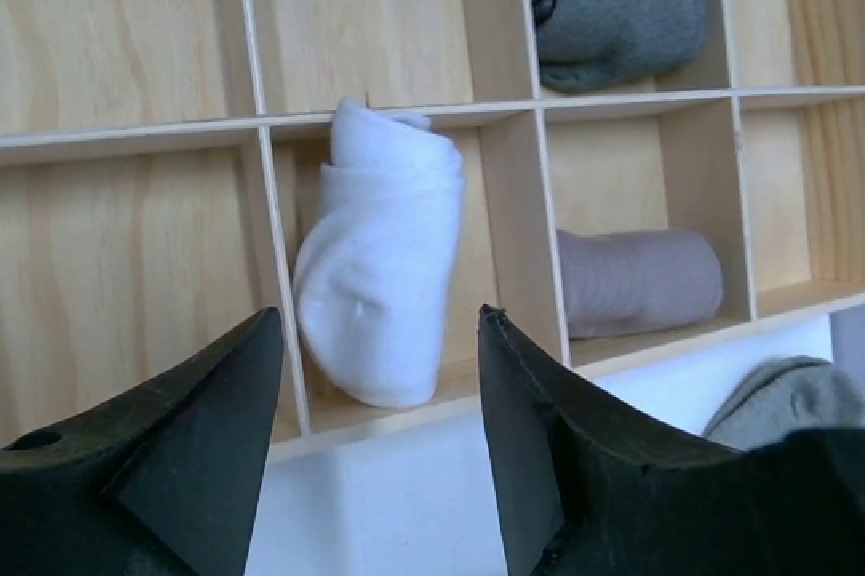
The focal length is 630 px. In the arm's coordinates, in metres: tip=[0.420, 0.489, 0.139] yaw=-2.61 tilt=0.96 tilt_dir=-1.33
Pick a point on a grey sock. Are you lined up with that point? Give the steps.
Grey sock: pixel (619, 21)
Where the gripper would land if lowered straight down: (300, 304)
Gap right in the picture: about 0.134 m
Gap up in the picture: about 0.117 m
Picture right, in the arm's axes = (cos(yaw), sin(yaw)) = (cos(-2.61), sin(-2.61)) = (-0.862, -0.507)
Picture up, in the arm's axes = (-sin(yaw), cos(yaw)) = (0.507, -0.862)
Move = gap right * picture right + gap up * picture up = 0.134 * (-0.862, -0.507) + 0.117 * (0.507, -0.862) = (-0.056, -0.169) m
Goal = tip + move = (0.420, 0.489) + (-0.056, -0.169) = (0.364, 0.320) m
Distance to move = sqrt((-0.056)^2 + (-0.169)^2) = 0.178 m
Lined up (within 0.02 m)? 0.178 >= 0.02, so no
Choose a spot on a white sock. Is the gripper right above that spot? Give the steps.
White sock: pixel (378, 256)
Where the gripper would land if lowered straight down: (300, 304)
Gap right in the picture: about 0.023 m
Gap up in the picture: about 0.017 m
Picture right, in the arm's axes = (cos(yaw), sin(yaw)) = (cos(-2.61), sin(-2.61)) = (-0.862, -0.507)
Picture up, in the arm's axes = (-sin(yaw), cos(yaw)) = (0.507, -0.862)
Move = gap right * picture right + gap up * picture up = 0.023 * (-0.862, -0.507) + 0.017 * (0.507, -0.862) = (-0.011, -0.026) m
Goal = tip + move = (0.420, 0.489) + (-0.011, -0.026) = (0.409, 0.463) m
Distance to move = sqrt((-0.011)^2 + (-0.026)^2) = 0.028 m
Lined up (within 0.02 m)? 0.028 >= 0.02, so no
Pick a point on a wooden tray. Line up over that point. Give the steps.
Wooden tray: pixel (122, 50)
Where the gripper would land if lowered straight down: (300, 304)
Gap right in the picture: about -0.061 m
Gap up in the picture: about 0.095 m
Picture right, in the arm's axes = (cos(yaw), sin(yaw)) = (cos(-2.61), sin(-2.61)) = (-0.862, -0.507)
Picture up, in the arm's axes = (-sin(yaw), cos(yaw)) = (0.507, -0.862)
Move = gap right * picture right + gap up * picture up = -0.061 * (-0.862, -0.507) + 0.095 * (0.507, -0.862) = (0.101, -0.051) m
Goal = tip + move = (0.420, 0.489) + (0.101, -0.051) = (0.521, 0.438) m
Distance to move = sqrt(0.101^2 + (-0.051)^2) = 0.113 m
Already lined up (within 0.02 m)? 0.113 >= 0.02, so no
